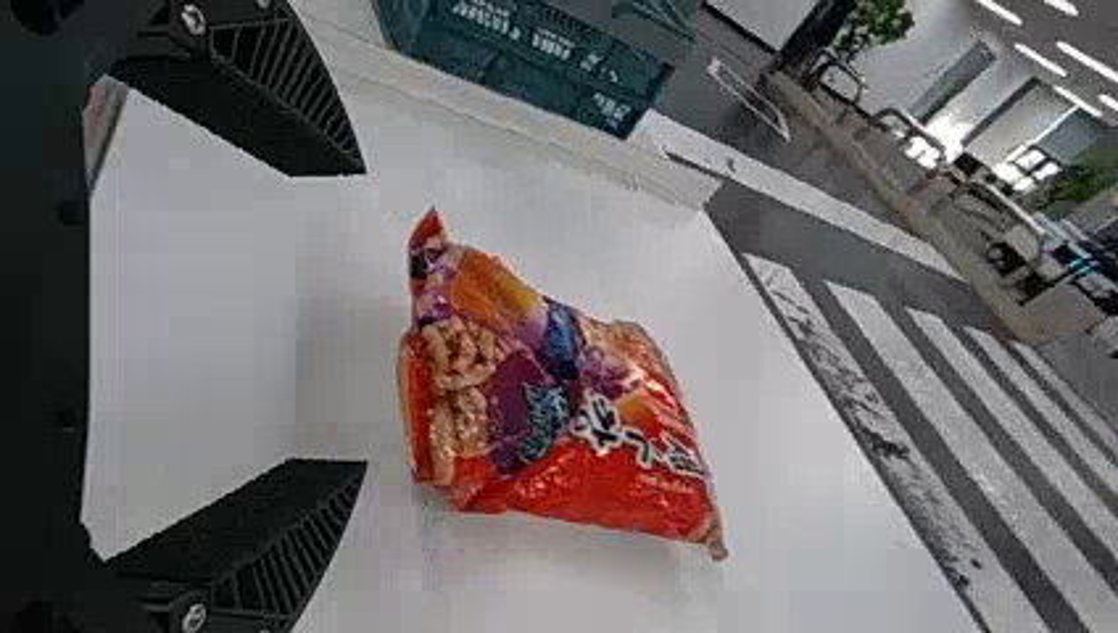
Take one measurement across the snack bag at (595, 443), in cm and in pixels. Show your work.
Real size ≈ 18.7 cm
Endpoints: (404, 336), (715, 510)
Size in the image = √((715 − 404)² + (510 − 336)²) = 356 px
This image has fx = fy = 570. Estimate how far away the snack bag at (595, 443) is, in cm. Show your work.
Distance from the camera = focal length × real size / size in the image = 570 × 18.7 / 356 = 29.9 cm
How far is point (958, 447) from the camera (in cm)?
271.3
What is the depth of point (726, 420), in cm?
45.7
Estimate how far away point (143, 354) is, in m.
0.253
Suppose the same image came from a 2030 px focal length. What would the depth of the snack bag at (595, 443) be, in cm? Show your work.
Distance from the camera = focal length × real size / size in the image = 2030 × 18.7 / 356 = 106.6 cm
